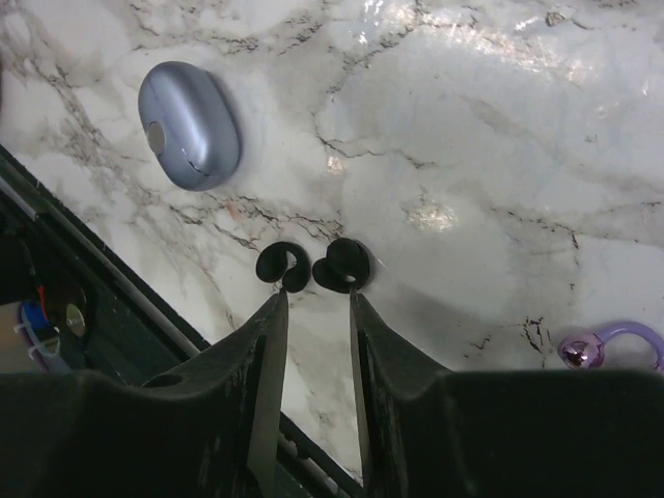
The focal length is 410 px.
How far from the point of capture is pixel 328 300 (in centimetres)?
19.3

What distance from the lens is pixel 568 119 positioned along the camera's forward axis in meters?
0.124

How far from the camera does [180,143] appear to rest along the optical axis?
7.41 inches

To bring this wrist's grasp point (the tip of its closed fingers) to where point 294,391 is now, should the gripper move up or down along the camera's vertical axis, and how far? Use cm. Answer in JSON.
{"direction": "down", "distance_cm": 5.6}

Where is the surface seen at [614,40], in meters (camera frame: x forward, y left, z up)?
(0.114, -0.079, 0.060)

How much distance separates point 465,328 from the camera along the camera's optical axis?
157 millimetres

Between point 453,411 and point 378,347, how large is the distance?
0.060 meters

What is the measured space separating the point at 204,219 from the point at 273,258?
0.200ft

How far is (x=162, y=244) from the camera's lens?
0.854ft

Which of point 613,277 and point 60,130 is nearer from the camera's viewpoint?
point 613,277

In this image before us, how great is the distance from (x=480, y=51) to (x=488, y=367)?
0.372 ft

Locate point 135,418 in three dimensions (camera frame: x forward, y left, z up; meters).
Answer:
(0.043, 0.021, -0.018)

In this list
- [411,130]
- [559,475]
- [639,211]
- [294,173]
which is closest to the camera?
[559,475]

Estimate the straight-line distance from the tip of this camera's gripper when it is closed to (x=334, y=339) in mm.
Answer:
52

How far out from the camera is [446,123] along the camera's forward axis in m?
0.145

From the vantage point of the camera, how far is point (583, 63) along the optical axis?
0.119m

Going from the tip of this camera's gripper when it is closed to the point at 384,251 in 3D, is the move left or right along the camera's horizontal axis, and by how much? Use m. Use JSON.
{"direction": "right", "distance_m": 0.027}

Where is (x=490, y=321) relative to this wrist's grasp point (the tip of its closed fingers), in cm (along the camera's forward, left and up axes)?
(0.2, -6.4, -0.6)

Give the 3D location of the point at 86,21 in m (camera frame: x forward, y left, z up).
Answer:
(0.256, 0.158, 0.146)

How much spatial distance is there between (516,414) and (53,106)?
0.374 metres

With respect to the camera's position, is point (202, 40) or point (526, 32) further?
point (202, 40)

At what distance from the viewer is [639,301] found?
0.124 metres

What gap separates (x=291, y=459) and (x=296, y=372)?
0.210 ft

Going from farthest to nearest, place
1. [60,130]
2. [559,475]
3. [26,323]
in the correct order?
[26,323] > [60,130] > [559,475]

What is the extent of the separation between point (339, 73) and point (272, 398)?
12.6cm

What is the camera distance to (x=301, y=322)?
205 mm

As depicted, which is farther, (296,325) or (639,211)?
(296,325)
